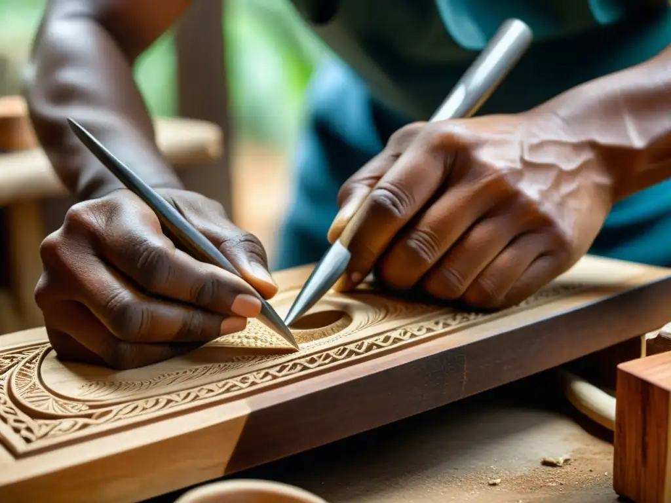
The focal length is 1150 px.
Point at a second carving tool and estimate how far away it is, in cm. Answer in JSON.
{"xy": [451, 107], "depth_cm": 54.0}
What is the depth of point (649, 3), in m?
0.605
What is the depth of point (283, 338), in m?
0.469
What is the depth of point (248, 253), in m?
0.471
